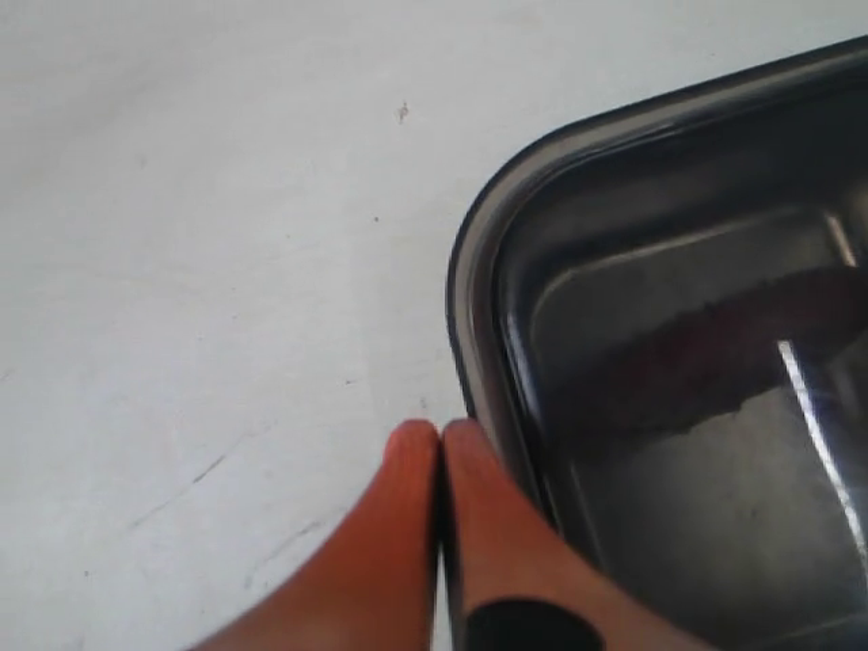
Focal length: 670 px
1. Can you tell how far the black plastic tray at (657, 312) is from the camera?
203 mm.
